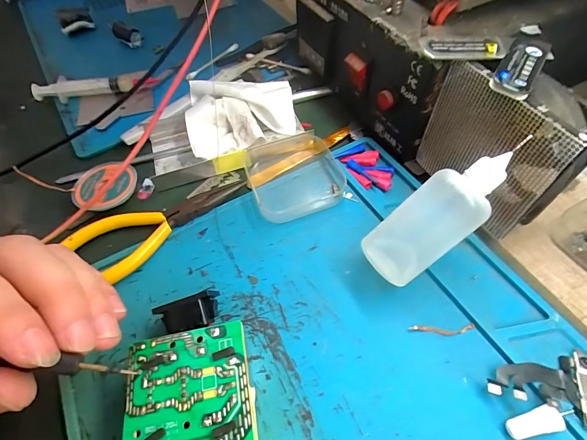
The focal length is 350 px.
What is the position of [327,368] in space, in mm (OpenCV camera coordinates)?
(18, 78, 183)

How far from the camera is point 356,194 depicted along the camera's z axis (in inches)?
9.64

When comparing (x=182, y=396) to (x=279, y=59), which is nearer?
(x=182, y=396)

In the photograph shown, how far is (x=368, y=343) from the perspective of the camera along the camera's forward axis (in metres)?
0.190

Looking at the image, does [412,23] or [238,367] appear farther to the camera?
[412,23]

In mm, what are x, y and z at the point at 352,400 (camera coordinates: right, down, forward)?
(30, 90, 174)

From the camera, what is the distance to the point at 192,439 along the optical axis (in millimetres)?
148

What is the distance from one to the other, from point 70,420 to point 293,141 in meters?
0.215

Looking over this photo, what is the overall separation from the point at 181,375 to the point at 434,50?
20.5cm

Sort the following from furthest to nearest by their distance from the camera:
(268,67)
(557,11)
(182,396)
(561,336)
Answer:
(268,67)
(557,11)
(561,336)
(182,396)

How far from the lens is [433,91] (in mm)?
202

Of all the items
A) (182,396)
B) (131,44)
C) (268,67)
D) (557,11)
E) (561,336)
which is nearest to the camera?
(182,396)

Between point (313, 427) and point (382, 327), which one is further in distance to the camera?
point (382, 327)

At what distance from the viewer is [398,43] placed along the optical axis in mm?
201

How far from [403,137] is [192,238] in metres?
0.160

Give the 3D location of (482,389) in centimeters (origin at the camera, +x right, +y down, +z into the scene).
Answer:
(9.4, 8.5, 17.3)

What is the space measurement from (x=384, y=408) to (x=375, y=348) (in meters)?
0.029

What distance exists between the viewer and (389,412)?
170 mm

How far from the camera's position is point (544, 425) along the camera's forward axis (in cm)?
15.8

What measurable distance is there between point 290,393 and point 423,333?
0.256 ft

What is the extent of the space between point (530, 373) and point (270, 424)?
0.429 feet

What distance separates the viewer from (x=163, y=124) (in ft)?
0.956

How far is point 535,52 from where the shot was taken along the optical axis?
0.573 feet
